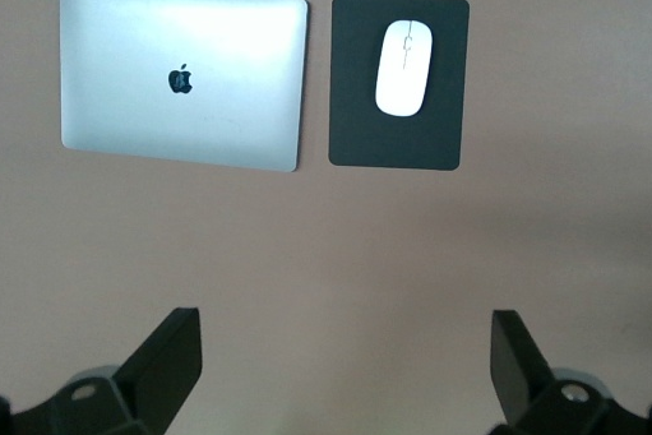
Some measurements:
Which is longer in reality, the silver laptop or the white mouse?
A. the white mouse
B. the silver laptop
B. the silver laptop
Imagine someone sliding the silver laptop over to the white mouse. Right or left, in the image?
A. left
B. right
B. right
